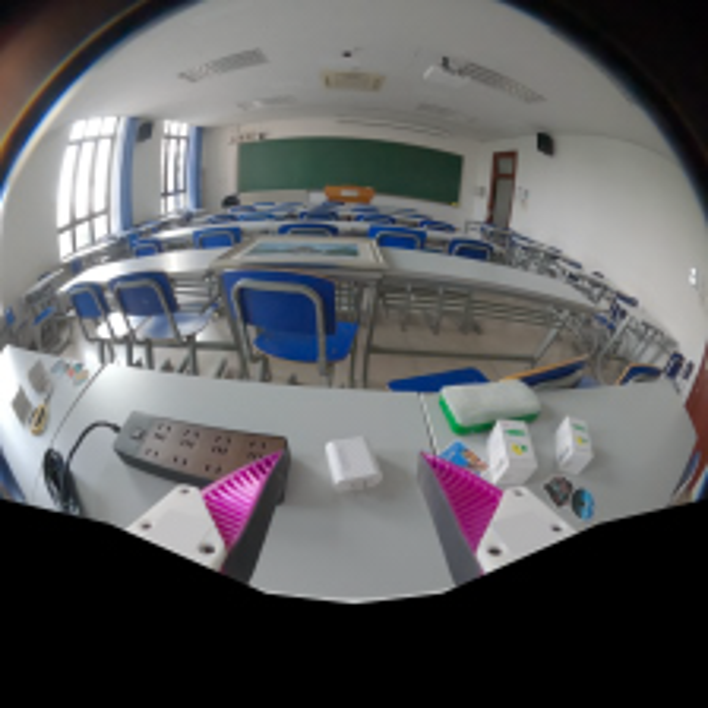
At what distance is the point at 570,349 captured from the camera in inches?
90.34

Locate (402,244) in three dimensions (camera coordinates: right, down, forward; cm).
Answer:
(31.4, -69.7, 167.6)

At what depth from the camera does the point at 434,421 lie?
1.177ft

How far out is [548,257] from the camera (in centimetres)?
325.0

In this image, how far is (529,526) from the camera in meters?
0.066

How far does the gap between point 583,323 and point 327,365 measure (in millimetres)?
3363

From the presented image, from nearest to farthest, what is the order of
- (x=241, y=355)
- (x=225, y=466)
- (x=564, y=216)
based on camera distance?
(x=225, y=466) < (x=241, y=355) < (x=564, y=216)

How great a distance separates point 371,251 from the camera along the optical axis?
107.9cm

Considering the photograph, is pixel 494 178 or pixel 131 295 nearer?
pixel 131 295

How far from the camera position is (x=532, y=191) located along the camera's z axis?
3.725 meters

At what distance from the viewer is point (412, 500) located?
0.847ft

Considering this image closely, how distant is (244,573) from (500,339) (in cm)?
254.7

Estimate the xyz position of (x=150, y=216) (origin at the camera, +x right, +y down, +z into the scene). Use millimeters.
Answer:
(-4113, -2748, 3843)

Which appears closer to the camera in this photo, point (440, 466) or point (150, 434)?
point (440, 466)

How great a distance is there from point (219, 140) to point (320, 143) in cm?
266.7

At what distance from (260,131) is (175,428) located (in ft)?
23.970

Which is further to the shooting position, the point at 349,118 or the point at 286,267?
the point at 349,118

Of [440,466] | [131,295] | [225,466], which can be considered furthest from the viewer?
[131,295]

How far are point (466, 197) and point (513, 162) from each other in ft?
6.289

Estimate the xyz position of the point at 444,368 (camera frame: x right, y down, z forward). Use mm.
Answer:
(613, 104, 1825)

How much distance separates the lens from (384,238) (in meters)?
1.646

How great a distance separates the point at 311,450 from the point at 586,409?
1.657 feet

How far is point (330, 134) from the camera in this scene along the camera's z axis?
4942mm
